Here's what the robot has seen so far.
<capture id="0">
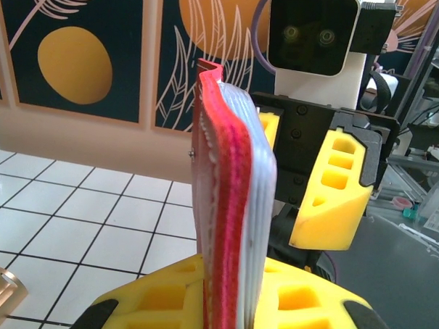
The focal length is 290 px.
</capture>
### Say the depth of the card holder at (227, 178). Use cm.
5.1cm

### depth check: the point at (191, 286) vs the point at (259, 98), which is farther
the point at (259, 98)

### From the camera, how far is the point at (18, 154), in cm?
72.1cm

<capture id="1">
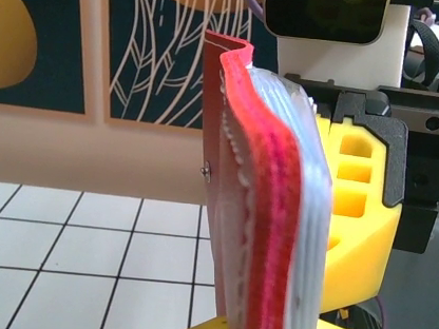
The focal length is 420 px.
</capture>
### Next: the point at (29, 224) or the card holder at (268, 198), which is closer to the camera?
the card holder at (268, 198)

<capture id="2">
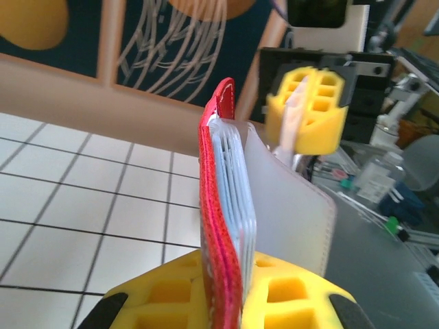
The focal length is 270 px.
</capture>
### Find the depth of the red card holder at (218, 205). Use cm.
6.3cm

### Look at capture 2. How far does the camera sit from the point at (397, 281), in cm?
56.8cm

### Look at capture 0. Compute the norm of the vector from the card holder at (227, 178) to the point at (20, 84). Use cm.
84.9cm

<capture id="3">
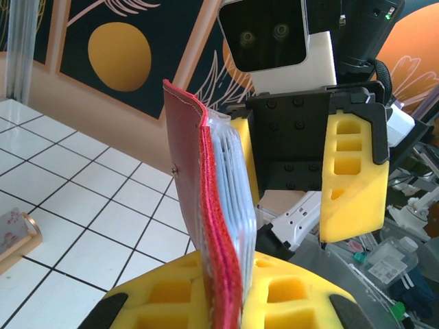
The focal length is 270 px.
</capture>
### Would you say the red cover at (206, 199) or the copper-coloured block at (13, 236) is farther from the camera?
the copper-coloured block

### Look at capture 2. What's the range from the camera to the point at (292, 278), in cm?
7.1cm

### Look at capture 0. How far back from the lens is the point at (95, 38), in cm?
65.0cm

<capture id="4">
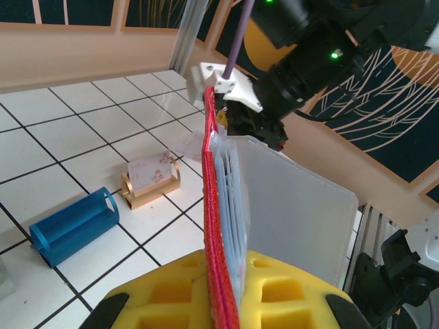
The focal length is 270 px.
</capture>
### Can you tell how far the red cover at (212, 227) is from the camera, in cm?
6.9cm

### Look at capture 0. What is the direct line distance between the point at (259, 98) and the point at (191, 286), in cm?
13.2cm

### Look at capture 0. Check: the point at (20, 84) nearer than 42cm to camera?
no

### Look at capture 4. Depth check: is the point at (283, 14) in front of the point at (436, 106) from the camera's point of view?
yes

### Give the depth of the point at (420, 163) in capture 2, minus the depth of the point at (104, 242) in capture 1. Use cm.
83.7cm

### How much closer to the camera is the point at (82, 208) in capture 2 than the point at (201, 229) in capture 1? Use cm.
21.0cm

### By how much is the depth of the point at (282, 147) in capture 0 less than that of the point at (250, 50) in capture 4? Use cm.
59.7cm

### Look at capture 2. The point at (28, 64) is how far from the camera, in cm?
61.5cm

